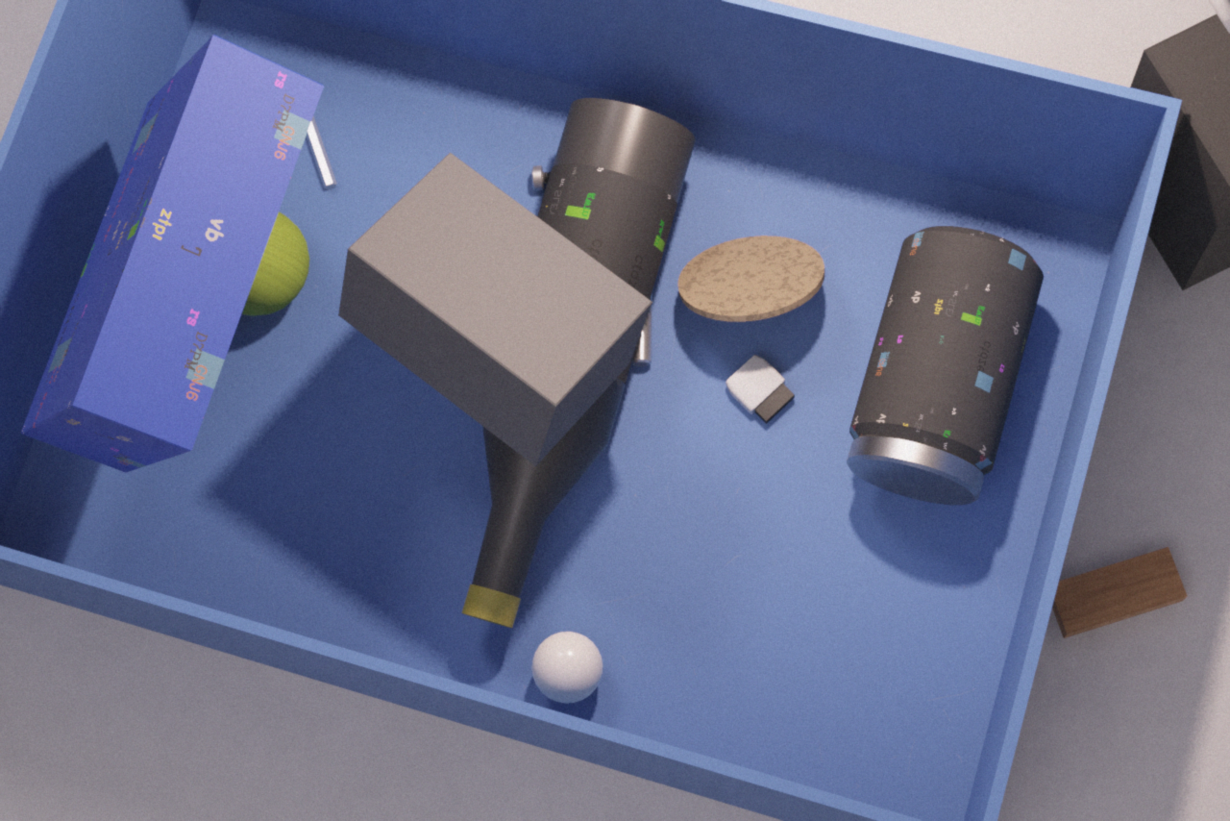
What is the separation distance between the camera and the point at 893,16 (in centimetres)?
131.1

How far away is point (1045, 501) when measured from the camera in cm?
122.0

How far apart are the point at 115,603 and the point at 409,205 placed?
265mm

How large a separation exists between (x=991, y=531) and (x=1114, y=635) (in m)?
0.090

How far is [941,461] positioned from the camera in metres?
1.153

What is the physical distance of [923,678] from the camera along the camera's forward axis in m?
1.199

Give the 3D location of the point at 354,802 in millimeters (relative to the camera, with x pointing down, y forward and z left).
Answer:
(223, 1209, 148)

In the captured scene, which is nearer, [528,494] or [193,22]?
[528,494]

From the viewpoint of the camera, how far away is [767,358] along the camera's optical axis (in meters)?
1.256

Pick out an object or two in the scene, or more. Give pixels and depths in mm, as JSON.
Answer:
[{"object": "block", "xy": [1118, 592], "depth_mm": 1190}, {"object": "jar", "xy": [944, 364], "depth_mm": 1161}]

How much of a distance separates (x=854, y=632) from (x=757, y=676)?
0.199 feet

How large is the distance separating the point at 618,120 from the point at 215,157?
0.789ft

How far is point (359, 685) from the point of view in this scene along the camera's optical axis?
1175 millimetres

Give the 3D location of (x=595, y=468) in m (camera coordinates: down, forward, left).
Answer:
(0.034, 1.247, 0.012)

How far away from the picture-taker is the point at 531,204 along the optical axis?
4.246ft

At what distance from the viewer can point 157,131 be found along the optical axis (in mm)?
1143
